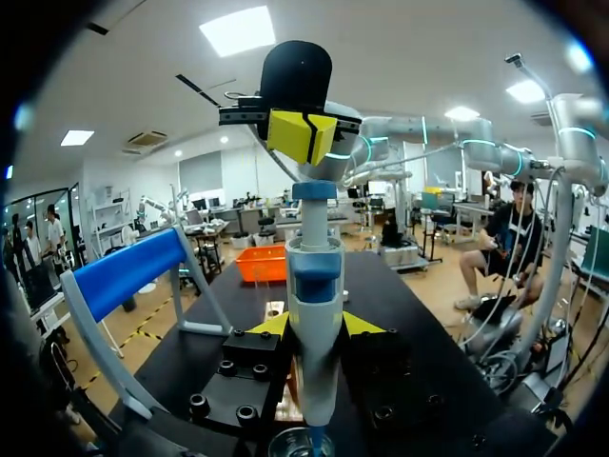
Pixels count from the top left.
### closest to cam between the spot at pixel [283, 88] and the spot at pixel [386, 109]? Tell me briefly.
Going with the spot at pixel [283, 88].

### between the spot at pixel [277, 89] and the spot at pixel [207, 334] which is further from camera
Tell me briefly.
Farther: the spot at pixel [207, 334]

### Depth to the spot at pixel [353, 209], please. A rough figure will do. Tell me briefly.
The depth is 15 ft.

